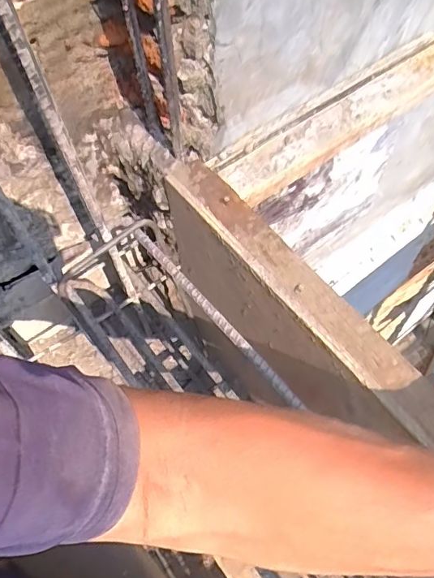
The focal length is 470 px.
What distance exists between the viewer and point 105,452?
18.9cm

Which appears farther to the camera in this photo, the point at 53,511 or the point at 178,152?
the point at 178,152

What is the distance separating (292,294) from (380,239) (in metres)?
0.94

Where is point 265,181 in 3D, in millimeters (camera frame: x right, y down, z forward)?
(57, -124, 556)

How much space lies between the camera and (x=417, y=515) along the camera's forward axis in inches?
8.40

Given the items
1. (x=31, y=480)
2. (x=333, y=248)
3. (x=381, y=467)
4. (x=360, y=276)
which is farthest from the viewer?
(x=360, y=276)

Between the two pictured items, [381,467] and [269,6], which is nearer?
[381,467]

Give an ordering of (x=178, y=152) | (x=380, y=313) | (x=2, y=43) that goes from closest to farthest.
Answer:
(x=2, y=43) → (x=178, y=152) → (x=380, y=313)

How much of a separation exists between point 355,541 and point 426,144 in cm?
98.2

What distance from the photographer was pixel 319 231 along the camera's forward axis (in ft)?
3.03

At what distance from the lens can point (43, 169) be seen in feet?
1.94

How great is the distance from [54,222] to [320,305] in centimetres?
40.5

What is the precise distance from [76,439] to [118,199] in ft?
1.93

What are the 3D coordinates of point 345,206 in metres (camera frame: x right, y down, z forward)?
(0.250, -0.159, 0.921)

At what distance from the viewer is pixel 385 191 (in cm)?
105.9

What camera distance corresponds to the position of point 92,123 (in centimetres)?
59.7

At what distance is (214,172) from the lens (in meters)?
0.56

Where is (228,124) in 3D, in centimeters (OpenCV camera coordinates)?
(1.4, -19.1, 56.3)

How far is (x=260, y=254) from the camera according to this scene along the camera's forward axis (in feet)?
1.63

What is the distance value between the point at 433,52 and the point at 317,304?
44.8 centimetres

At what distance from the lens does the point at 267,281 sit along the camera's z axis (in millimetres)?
486

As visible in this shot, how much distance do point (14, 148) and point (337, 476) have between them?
50.1 cm

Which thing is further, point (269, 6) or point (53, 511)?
point (269, 6)
